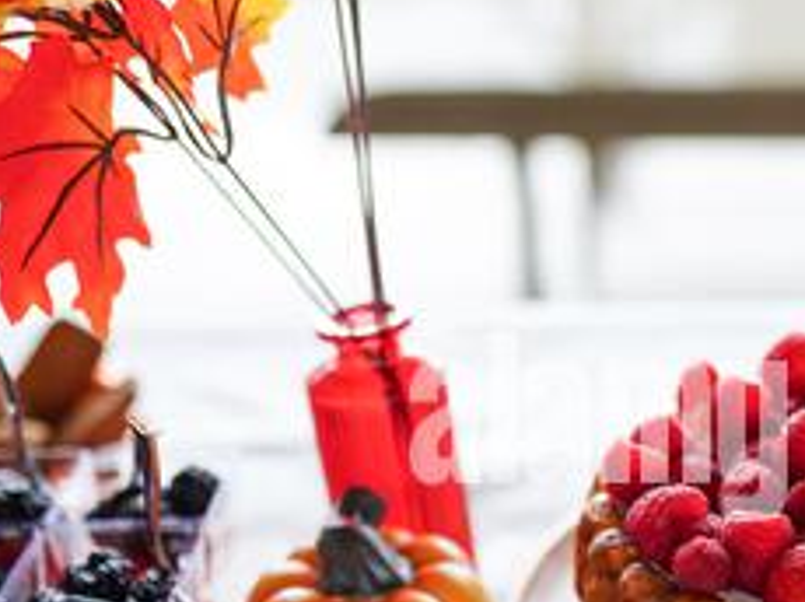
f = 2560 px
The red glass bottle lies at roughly 0.897 m from the camera.
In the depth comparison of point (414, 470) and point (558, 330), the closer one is point (414, 470).
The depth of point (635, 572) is 0.806 m.
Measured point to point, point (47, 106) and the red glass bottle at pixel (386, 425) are 0.182 m apart.
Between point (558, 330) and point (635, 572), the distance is 0.373 m.
